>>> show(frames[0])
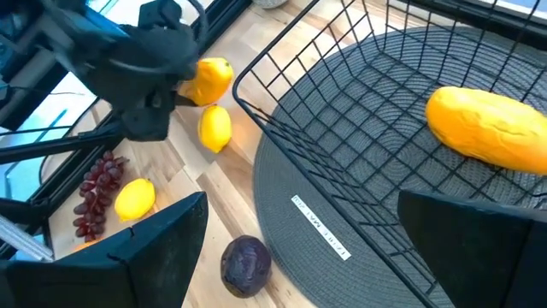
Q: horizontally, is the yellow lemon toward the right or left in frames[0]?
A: Left
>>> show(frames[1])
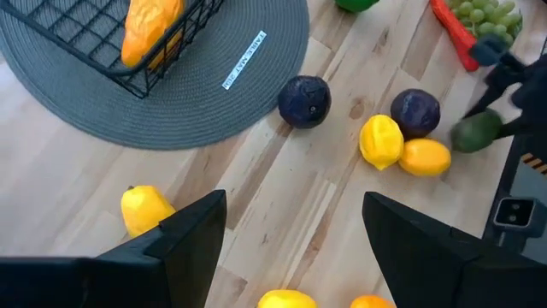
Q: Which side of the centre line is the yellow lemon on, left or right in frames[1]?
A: Right
